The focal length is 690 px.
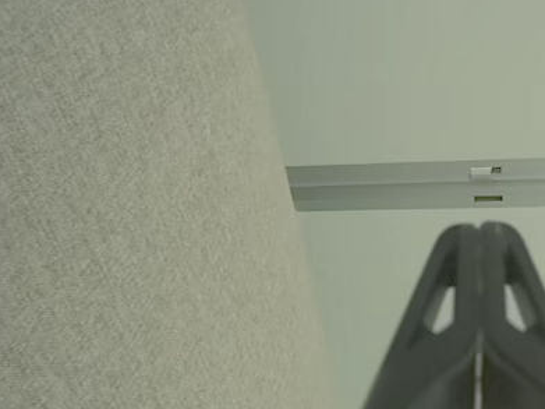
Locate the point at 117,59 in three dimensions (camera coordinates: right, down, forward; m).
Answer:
(-0.054, -0.054, 0.274)

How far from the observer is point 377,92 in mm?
738

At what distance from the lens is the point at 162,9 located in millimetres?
307

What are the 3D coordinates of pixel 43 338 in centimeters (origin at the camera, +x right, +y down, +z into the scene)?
(-6.7, 4.1, 23.0)

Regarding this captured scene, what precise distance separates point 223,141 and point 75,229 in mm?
127

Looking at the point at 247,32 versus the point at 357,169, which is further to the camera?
the point at 357,169

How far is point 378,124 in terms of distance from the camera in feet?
2.499

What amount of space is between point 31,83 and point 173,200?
0.295 feet

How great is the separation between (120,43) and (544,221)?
0.601 metres

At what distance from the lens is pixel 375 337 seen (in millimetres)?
929

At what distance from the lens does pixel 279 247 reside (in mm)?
446

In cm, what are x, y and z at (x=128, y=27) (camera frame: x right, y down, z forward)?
(-5.2, -6.8, 28.0)

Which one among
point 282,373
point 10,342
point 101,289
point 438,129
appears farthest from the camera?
point 438,129

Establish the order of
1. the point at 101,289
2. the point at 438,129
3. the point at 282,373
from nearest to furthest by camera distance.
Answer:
1. the point at 101,289
2. the point at 282,373
3. the point at 438,129

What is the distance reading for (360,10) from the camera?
694 mm

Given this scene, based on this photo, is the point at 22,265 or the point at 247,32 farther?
the point at 247,32

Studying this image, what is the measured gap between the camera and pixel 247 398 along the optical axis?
14.40 inches

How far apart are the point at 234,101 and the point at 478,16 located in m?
0.375

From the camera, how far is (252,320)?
380 mm

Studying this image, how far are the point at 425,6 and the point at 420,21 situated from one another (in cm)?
1.7

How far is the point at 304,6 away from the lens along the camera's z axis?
0.710 m

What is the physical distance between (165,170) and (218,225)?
0.174ft

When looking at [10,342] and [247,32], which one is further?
[247,32]
